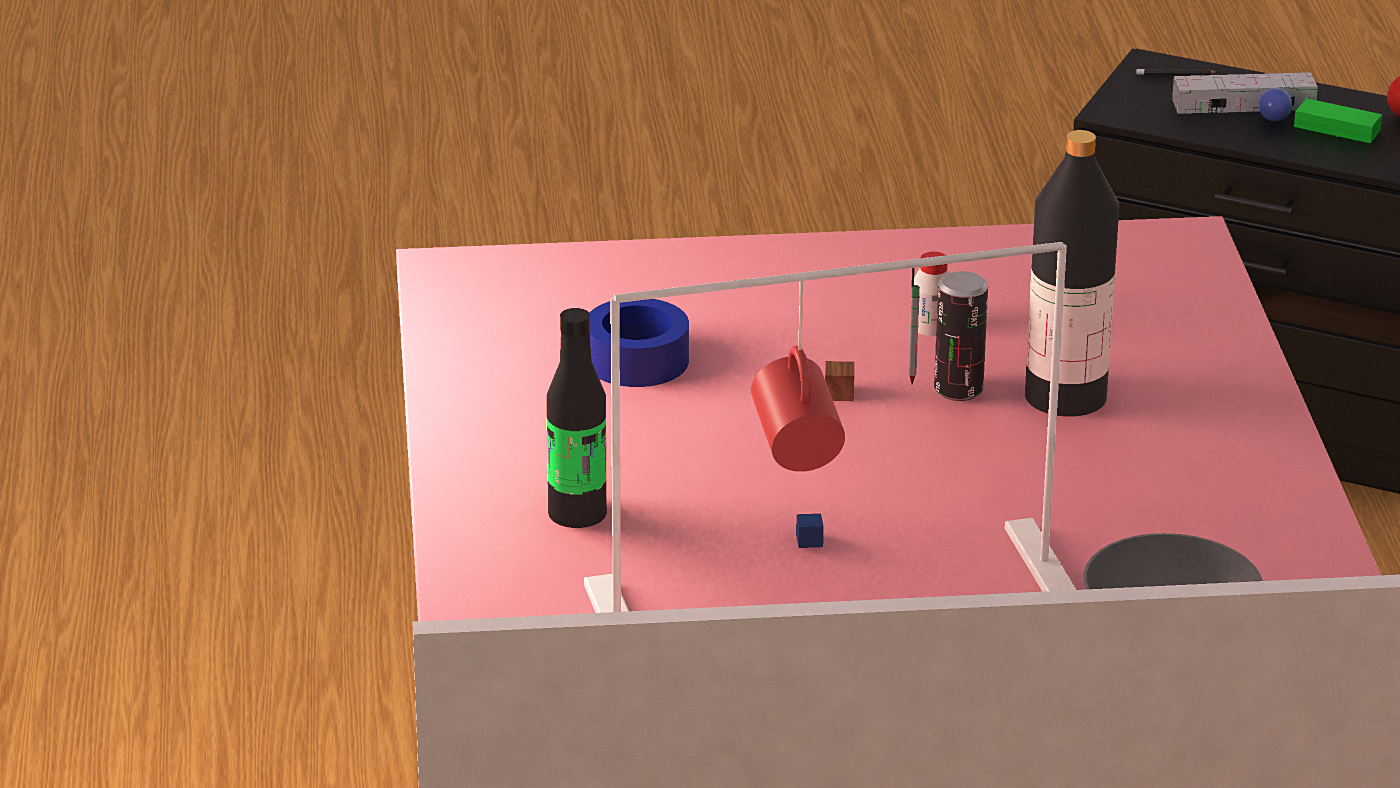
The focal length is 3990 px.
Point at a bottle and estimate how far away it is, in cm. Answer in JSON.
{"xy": [576, 430], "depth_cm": 399.1}
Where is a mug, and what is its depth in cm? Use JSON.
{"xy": [797, 413], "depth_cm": 377.2}
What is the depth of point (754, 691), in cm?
351.9
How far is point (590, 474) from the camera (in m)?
4.02
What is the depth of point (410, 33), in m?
6.96
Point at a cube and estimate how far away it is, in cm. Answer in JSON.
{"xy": [809, 530], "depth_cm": 400.8}
